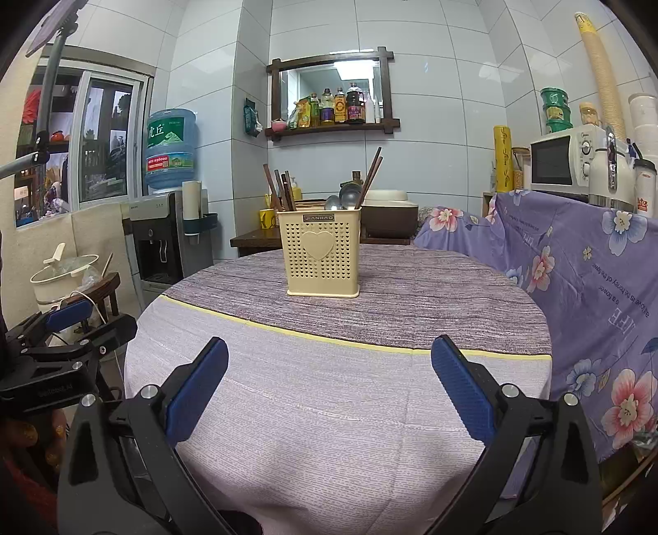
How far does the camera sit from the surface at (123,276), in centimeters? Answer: 93.9
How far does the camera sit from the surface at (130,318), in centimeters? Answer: 13.3
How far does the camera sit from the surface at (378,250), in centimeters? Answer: 75.1
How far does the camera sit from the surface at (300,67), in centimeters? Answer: 120.4
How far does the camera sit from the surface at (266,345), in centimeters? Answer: 31.3
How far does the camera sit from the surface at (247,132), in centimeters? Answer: 113.7
